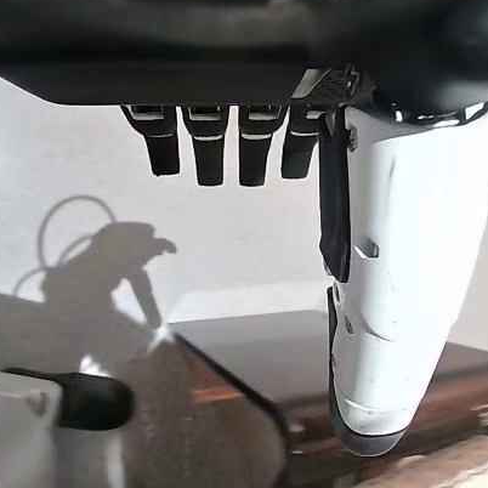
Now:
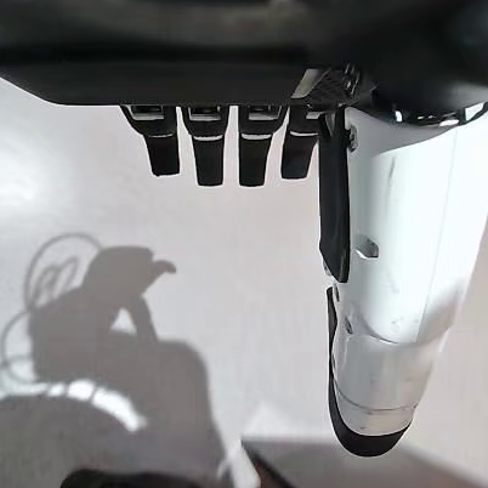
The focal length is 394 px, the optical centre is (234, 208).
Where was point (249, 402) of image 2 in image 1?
[170, 294]
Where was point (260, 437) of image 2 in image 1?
[184, 322]
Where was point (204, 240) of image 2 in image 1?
[105, 151]
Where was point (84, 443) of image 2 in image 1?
[7, 350]
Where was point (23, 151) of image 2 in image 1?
out of view
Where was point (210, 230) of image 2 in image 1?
[111, 140]
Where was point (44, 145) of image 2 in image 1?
out of view
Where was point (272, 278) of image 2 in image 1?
[182, 180]
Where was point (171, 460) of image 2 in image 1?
[98, 353]
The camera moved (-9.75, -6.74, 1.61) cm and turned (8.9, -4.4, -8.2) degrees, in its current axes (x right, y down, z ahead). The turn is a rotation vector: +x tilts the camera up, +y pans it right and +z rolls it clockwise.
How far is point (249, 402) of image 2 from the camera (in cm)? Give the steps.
In image 1: (170, 294)
Lens distortion: small
With the camera's turn undone = (170, 294) rotated by (-8.9, 4.4, 8.2) degrees = (182, 351)
Disparity in x = 182 − 249 = -67 px
Pixels from centre = 182 − 234 = -52 px
Depth = (focal length × move right − pixels from centre × move ahead) / disparity = (394 × (-9.75) − (-52) × 1.61) / (-67) = (-3841.5 − (-83.72)) / (-67) = -3757.78 / (-67) = 56.1 cm
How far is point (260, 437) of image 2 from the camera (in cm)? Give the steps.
In image 1: (184, 322)
Lens distortion: small
With the camera's turn undone = (184, 322) rotated by (-8.9, 4.4, 8.2) degrees = (191, 384)
Disparity in x = 191 − 260 = -69 px
Pixels from centre = 191 − 234 = -43 px
Depth = (focal length × move right − pixels from centre × move ahead) / disparity = (394 × (-9.75) − (-43) × 1.61) / (-69) = (-3841.5 − (-69.23)) / (-69) = -3772.27 / (-69) = 54.7 cm
